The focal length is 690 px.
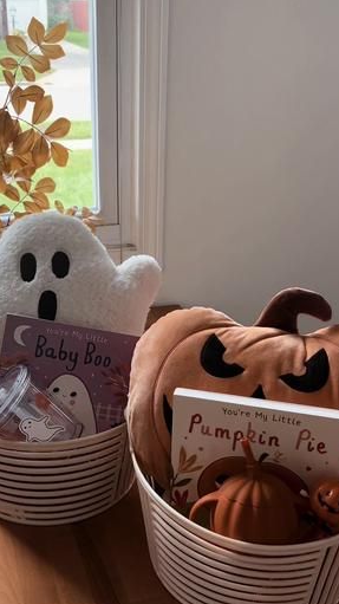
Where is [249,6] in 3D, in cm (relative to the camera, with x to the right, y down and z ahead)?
(14, -52, 125)

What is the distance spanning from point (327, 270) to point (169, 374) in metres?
0.93

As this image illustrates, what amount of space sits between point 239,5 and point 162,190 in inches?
13.6

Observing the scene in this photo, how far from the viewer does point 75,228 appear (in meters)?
0.78

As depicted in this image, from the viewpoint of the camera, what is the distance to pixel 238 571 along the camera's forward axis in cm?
58

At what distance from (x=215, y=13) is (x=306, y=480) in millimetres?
912

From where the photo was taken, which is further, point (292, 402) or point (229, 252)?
point (229, 252)

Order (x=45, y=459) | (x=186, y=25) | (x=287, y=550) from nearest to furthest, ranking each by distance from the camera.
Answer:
(x=287, y=550) < (x=45, y=459) < (x=186, y=25)

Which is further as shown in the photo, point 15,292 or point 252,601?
point 15,292

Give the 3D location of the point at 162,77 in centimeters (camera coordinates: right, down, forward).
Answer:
(-1, -40, 125)

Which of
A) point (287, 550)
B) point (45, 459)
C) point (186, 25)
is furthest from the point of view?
point (186, 25)

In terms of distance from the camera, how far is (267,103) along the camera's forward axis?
133 centimetres

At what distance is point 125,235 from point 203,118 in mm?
265

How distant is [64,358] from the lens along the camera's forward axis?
75cm

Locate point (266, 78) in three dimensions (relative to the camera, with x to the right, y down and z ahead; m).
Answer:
(0.18, -0.41, 1.31)

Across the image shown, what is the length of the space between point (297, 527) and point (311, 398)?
4.5 inches

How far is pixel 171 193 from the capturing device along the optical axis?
134 cm

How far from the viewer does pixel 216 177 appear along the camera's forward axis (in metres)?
1.36

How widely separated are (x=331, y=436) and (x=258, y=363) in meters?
0.10

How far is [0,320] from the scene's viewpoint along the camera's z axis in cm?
76

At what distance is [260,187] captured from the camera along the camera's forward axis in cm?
139

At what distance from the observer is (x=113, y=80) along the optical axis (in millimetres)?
1280
